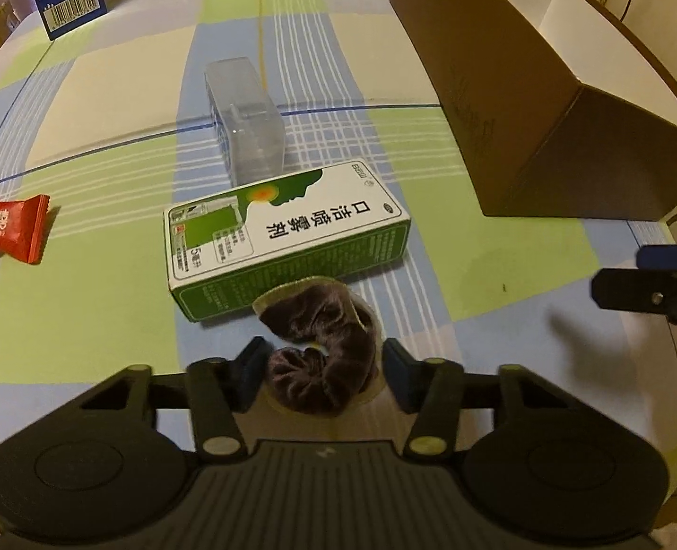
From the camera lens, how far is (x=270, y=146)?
0.546 ft

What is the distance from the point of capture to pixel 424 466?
0.185 ft

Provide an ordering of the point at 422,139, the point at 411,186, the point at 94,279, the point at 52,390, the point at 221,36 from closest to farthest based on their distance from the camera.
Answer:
the point at 52,390, the point at 94,279, the point at 411,186, the point at 422,139, the point at 221,36

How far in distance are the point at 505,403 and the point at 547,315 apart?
0.151 metres

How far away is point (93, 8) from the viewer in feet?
0.889

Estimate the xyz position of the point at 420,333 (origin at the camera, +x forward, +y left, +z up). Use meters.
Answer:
(0.182, -0.043, -0.031)

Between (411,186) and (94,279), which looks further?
(411,186)

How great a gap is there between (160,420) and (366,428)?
0.328 ft

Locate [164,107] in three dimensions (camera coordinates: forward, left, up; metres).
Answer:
(0.230, 0.136, 0.131)

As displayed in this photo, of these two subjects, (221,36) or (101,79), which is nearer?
(101,79)

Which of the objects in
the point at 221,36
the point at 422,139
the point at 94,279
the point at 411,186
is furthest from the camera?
the point at 221,36

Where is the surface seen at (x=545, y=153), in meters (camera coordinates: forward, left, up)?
(0.158, -0.112, 0.063)

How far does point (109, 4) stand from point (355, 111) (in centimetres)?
42.7

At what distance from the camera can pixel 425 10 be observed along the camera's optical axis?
25.1cm

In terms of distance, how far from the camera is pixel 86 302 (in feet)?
0.540

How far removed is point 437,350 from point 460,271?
5.1cm

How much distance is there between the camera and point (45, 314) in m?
0.157

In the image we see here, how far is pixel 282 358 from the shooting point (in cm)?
13.7

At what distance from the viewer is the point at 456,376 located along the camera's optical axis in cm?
9.3

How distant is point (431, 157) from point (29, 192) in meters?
0.308

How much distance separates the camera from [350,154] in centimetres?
22.9

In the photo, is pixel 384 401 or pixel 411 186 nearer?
pixel 384 401

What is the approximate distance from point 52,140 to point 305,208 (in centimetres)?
24.2
